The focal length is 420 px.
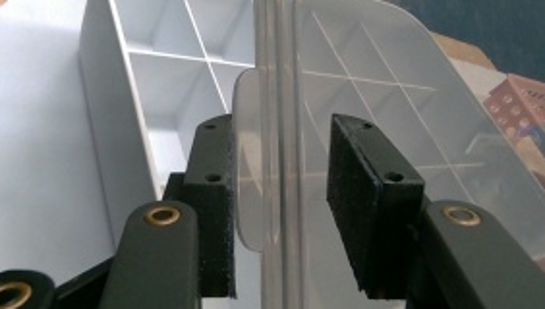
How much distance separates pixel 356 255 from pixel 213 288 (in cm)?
3.0

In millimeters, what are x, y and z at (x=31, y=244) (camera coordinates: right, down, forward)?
(-114, 43, 190)

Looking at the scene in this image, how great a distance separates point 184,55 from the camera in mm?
261

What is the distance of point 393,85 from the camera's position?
0.187 metres

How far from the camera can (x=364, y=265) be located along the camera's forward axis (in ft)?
0.275

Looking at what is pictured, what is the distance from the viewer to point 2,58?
23.4 cm

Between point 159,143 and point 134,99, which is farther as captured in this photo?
point 159,143

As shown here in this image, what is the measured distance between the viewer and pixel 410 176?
0.260 ft

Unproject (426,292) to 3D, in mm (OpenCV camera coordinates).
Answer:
(26, 23, 74)

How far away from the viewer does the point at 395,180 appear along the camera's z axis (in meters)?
0.080

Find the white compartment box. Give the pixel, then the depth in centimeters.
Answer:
(151, 58), 22.2 centimeters

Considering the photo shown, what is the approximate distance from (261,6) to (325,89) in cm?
6.6

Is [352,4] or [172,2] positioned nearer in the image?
[352,4]

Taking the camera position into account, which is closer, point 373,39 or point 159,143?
point 373,39

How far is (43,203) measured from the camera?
0.203 m

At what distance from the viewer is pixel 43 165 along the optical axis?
0.702 feet

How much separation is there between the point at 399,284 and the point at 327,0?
12.5 centimetres
